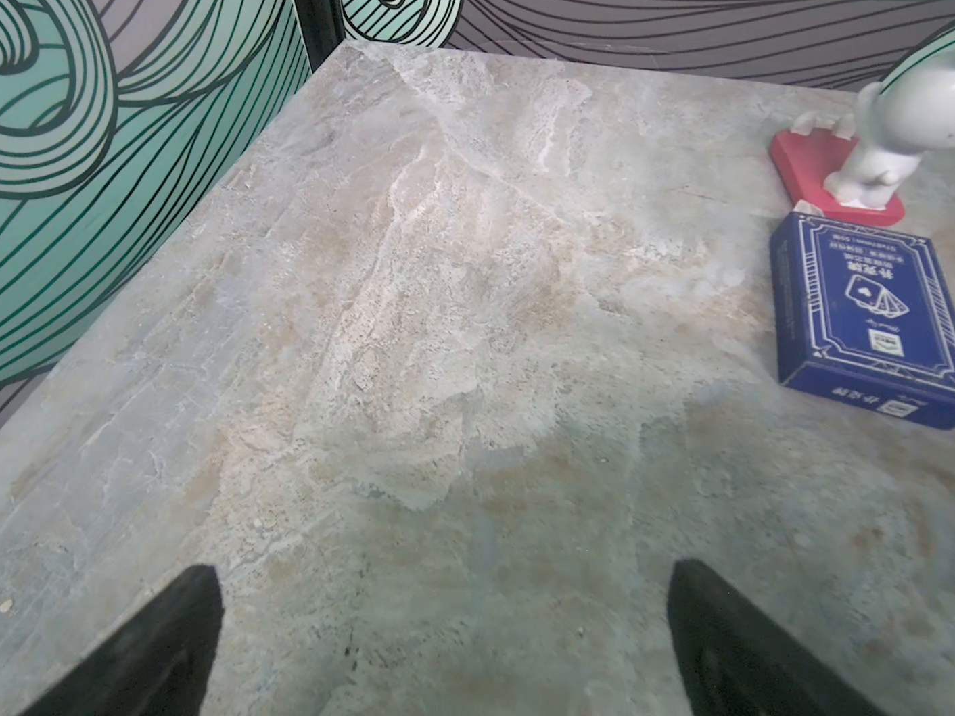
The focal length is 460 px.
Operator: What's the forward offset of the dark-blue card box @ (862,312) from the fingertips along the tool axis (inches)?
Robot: Around 4.2 in to go.
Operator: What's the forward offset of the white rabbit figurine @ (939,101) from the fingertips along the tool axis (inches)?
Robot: Around 5.8 in to go.
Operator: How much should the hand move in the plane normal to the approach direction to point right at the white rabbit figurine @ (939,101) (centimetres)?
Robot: It's 21.1 cm to the right and 7.9 cm up.
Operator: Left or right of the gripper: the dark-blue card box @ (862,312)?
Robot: Confirmed: right.
